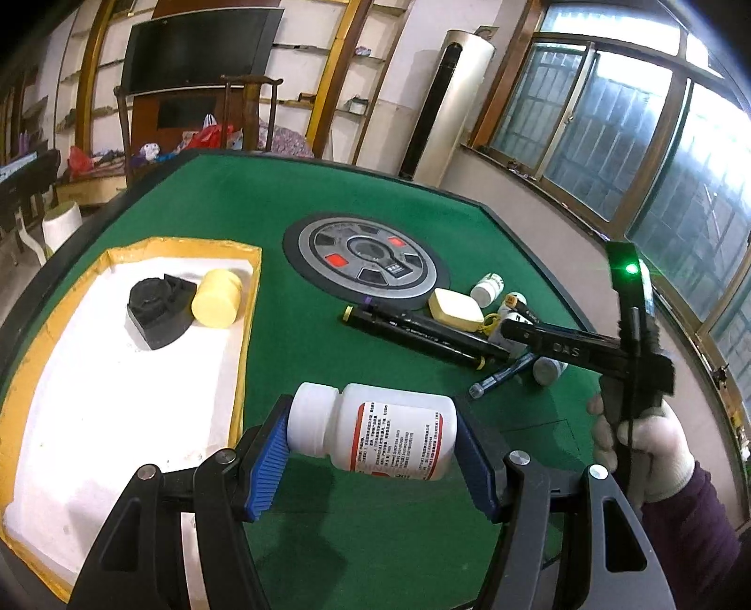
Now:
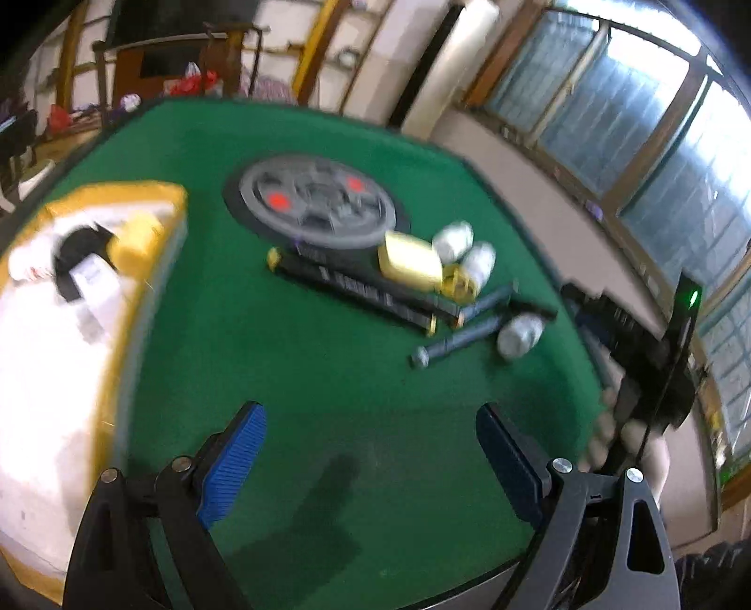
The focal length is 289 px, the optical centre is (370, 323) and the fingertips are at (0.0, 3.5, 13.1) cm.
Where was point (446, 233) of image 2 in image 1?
[480, 281]
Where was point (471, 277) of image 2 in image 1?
[508, 316]
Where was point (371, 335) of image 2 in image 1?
[433, 374]
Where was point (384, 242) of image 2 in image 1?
[433, 294]
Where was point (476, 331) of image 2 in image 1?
[517, 364]
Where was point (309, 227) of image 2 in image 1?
[367, 283]
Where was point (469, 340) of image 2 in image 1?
[512, 372]
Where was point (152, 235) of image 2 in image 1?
[235, 289]
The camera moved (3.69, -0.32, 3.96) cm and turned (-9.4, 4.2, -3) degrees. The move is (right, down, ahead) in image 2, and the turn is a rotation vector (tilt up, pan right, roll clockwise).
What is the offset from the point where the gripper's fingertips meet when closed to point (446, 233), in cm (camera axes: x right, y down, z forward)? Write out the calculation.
In image 1: (480, 281)
Lens distortion: too large to triangulate
Depth by eye ~ 31.0 cm
Right of the camera ~ 8.6 cm
Down from the camera ~ -10.3 cm
From the fingertips = (right, down, depth) - fingertips = (8.6, -10.3, 31.0) - (0.0, 3.5, 13.1) = (8.6, -13.8, 17.9) cm
Is that point where the fingertips would close? no
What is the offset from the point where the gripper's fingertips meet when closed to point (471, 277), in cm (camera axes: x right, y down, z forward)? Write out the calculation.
In image 1: (508, 316)
Lens distortion: too large to triangulate
Depth by eye ~ 27.4 cm
Right of the camera ~ 10.2 cm
Down from the camera ~ -4.6 cm
From the fingertips = (right, down, depth) - fingertips = (10.2, -4.6, 27.4) - (0.0, 3.5, 13.1) = (10.2, -8.1, 14.3) cm
Is that point where the fingertips would close? no
